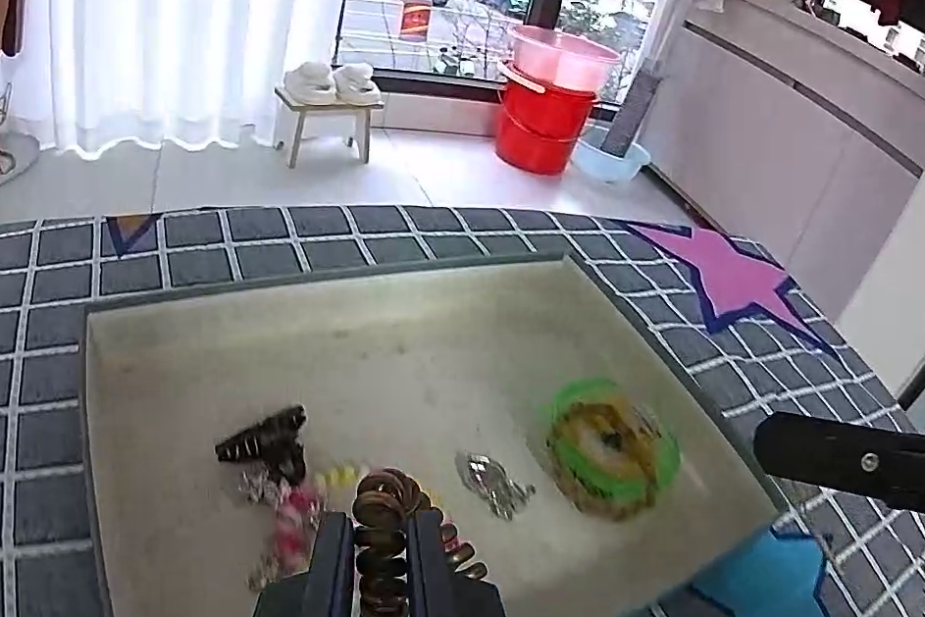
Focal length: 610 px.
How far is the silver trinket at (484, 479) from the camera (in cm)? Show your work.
Real span: about 3.8 cm
Endpoints: (456, 460), (524, 507)
Apparent span = sqrt((524 - 456)^2 + (507 - 460)^2) = 83 px
Depth = focal length * real span / apparent span = 610 * 3.8 / 83 = 27.9 cm
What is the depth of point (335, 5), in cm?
152.7
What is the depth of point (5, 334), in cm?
28.6
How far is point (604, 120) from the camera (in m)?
2.04
